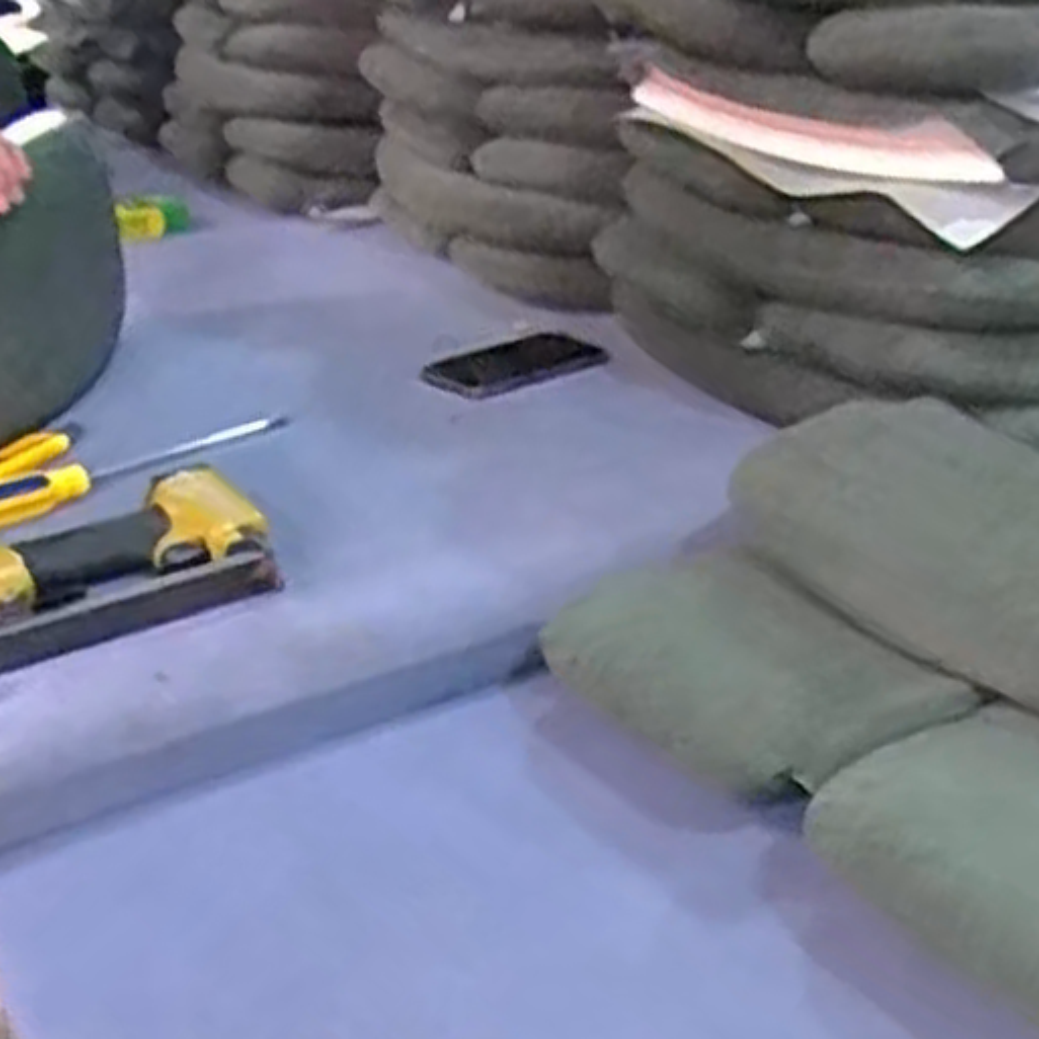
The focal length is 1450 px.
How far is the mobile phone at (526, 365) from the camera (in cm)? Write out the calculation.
Opposite edges: (431, 386), (593, 343)
Physical size across the line of sight ≈ 14.4 cm
Apparent size = √((593 − 431)² + (386 − 343)²) = 168 px
Distance from the camera = focal length × physical size ÷ apparent size = 1450 × 14.4 ÷ 168 = 124.3 cm
